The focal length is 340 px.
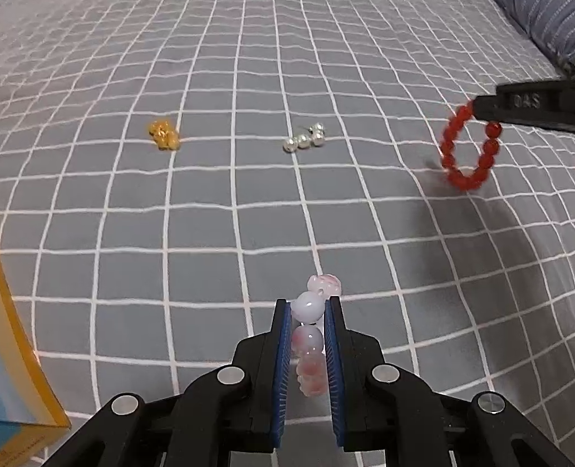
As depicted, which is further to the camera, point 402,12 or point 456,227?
point 402,12

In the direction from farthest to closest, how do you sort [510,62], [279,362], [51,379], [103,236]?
[510,62]
[103,236]
[51,379]
[279,362]

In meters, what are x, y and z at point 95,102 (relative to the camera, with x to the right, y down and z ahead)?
(-0.201, -0.134, 0.298)

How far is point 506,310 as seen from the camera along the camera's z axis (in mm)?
215

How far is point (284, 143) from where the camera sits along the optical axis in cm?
27.9

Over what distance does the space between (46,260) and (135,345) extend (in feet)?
0.313

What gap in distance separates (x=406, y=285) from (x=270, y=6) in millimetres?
490

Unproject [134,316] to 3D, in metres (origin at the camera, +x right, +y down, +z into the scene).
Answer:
(-0.093, 0.050, 0.189)

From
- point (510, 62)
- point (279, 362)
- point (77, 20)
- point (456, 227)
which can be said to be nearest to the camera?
point (279, 362)

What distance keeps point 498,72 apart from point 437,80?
7.52 inches

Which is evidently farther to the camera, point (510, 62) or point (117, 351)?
point (510, 62)

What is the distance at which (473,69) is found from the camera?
452 millimetres

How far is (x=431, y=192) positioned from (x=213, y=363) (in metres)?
0.213

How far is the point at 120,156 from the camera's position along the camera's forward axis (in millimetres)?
258

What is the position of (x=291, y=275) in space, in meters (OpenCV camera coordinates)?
(0.002, 0.027, 0.217)

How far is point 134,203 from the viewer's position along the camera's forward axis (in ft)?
0.770

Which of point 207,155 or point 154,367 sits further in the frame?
point 207,155

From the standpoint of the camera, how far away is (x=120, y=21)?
1.395 feet

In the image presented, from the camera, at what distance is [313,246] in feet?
0.752

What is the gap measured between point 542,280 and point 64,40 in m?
0.688

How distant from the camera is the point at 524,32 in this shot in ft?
2.107

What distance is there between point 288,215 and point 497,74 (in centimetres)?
49.1

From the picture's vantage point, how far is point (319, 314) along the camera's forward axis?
12.3 centimetres
